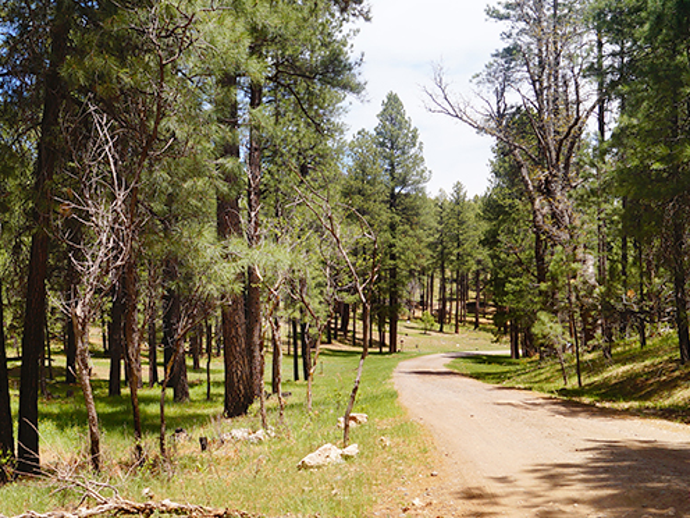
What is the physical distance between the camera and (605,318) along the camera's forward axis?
901 inches

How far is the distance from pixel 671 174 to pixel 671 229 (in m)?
1.51

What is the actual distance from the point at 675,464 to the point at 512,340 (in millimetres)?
34287

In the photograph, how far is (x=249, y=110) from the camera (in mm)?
12350

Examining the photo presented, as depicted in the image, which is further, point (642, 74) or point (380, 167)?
point (380, 167)

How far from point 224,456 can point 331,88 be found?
9.38m

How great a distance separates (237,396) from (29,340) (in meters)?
5.76

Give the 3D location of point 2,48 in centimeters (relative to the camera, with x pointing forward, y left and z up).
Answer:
(970, 544, 334)

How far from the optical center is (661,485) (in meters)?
7.50

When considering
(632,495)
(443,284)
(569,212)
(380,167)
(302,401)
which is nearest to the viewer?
(632,495)

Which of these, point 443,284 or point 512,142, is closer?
point 512,142

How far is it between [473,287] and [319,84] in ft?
217

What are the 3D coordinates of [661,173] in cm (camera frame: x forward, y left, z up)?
(1624, -735, 203)

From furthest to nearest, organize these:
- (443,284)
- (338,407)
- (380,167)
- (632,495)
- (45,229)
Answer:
(443,284) → (380,167) → (338,407) → (45,229) → (632,495)

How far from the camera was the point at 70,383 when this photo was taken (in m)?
27.6

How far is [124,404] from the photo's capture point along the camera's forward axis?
19.5 metres

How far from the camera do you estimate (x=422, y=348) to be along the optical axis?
52992mm

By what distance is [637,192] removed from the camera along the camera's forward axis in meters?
16.2

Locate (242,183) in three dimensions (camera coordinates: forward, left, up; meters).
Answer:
(13.69, 2.21, 1.62)

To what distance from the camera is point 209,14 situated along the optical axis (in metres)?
9.18

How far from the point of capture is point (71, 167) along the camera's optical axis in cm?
931

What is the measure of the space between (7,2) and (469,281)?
2956 inches

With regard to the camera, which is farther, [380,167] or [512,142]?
[380,167]
